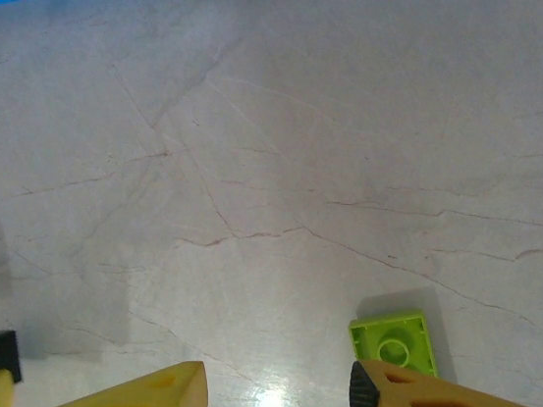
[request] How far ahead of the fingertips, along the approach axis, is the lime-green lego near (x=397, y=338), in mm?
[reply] approximately 59 mm
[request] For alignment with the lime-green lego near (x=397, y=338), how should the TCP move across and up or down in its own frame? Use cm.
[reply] 5.0 cm to the right, 3.8 cm down
